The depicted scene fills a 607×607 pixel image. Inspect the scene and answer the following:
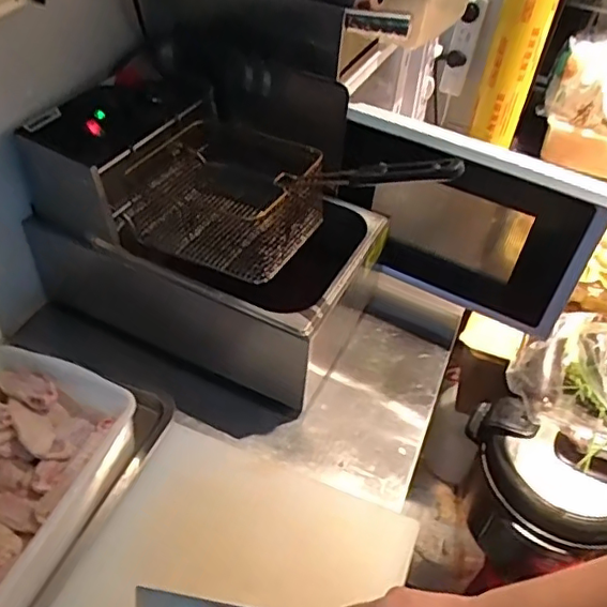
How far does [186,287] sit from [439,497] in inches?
35.11

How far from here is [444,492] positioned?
1359 millimetres

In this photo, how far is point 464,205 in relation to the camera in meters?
0.970

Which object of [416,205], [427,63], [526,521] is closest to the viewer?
[526,521]

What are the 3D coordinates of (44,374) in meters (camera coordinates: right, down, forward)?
(-0.314, 0.086, 0.728)

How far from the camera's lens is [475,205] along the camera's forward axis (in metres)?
0.961

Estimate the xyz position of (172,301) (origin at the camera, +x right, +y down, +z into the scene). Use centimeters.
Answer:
(-16.6, -0.3, 76.3)

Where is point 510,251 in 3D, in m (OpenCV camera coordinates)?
(0.354, -0.090, 1.032)

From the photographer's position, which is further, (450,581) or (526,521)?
(450,581)

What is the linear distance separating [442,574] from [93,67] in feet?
3.766

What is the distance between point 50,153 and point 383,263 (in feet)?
1.592

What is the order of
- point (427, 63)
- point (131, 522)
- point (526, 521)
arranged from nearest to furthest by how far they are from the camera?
point (131, 522) < point (526, 521) < point (427, 63)

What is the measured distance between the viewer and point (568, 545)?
87.9 centimetres

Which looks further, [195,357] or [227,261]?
[195,357]

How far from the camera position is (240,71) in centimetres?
82.7

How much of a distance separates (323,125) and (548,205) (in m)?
0.315

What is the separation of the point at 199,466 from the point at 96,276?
0.293 meters

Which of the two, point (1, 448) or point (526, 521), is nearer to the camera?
point (1, 448)

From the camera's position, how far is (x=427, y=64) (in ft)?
3.769

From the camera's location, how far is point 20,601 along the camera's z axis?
58.7 centimetres

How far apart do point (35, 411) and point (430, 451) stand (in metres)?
0.937

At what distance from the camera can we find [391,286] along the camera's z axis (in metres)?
0.980

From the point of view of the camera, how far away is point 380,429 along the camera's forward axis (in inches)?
31.11
